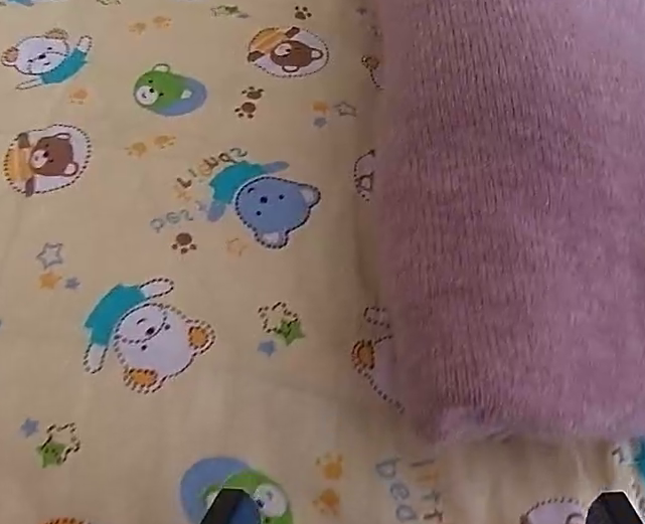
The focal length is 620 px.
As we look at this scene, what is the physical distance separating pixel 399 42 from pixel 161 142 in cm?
8.7

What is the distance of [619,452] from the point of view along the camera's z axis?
17.5 centimetres

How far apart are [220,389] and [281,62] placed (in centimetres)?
13.2

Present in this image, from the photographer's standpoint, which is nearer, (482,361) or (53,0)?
(482,361)

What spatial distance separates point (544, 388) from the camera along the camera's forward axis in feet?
0.473

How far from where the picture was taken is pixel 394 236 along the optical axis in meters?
0.169

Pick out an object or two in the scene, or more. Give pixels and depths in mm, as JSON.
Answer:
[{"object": "purple knitted garment", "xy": [597, 148], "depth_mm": 163}, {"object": "yellow bear-print quilt", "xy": [33, 228], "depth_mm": 187}]

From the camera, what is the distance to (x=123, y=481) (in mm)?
151

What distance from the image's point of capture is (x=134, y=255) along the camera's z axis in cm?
18.7

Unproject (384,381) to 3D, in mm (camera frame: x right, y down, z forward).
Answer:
(18, 34, 177)

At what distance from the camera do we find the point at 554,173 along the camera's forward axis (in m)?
0.159

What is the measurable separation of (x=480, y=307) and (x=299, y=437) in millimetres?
60

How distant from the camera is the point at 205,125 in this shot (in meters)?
0.217

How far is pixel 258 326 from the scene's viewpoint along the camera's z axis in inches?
7.12

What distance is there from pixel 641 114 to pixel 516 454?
0.112 metres

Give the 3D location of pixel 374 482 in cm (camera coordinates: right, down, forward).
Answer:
(1.3, 5.9, 16.0)

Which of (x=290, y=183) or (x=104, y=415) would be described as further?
(x=290, y=183)
